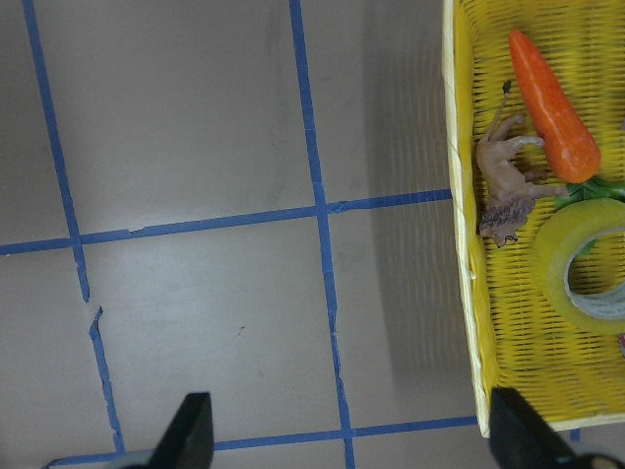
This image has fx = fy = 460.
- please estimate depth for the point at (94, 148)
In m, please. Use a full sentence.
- The depth of the point at (94, 148) is 0.442 m.
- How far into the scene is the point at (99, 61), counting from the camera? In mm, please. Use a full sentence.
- The camera sees the point at (99, 61) at a depth of 427 mm.
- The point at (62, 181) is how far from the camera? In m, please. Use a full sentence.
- The z-distance from the camera to the point at (62, 181) is 0.448 m.
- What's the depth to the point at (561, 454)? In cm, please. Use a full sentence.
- The distance from the camera to the point at (561, 454) is 11.0 cm.
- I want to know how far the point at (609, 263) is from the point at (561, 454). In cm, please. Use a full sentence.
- A straight line from the point at (609, 263) to the point at (561, 454) would be 40.3 cm long.
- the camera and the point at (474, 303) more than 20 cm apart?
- yes
